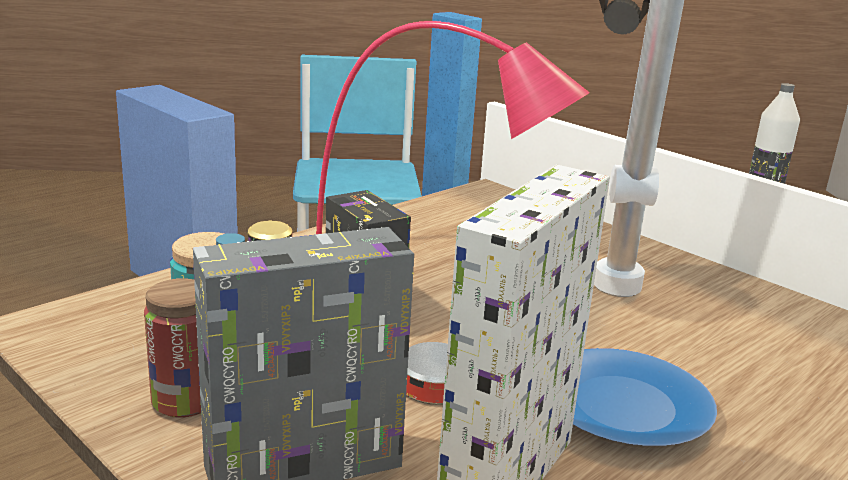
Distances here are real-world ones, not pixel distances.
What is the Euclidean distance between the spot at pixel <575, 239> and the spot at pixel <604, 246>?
Around 67.2cm.
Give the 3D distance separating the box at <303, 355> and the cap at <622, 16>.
Around 88.4cm.
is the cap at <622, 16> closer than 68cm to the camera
No.
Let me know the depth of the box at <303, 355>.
Around 74.7cm.
